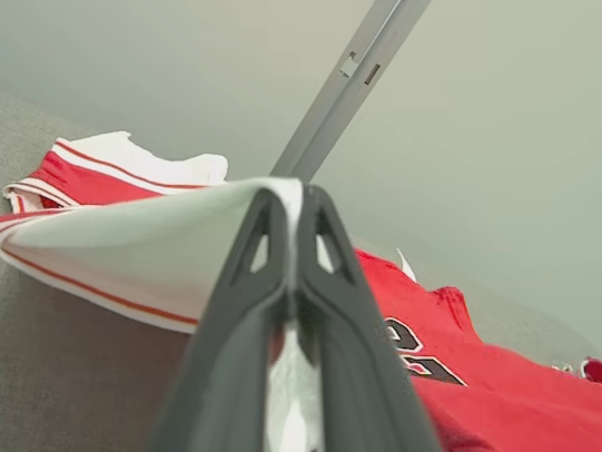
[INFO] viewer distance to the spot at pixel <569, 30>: 83 centimeters
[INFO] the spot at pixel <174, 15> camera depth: 71 centimeters
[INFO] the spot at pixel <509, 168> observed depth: 95 centimeters
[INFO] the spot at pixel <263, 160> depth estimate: 86 centimeters
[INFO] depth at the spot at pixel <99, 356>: 30 centimeters
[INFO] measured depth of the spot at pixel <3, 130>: 41 centimeters
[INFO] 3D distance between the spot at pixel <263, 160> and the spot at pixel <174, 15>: 27 centimeters
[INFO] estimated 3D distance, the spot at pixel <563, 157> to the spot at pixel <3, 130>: 88 centimeters
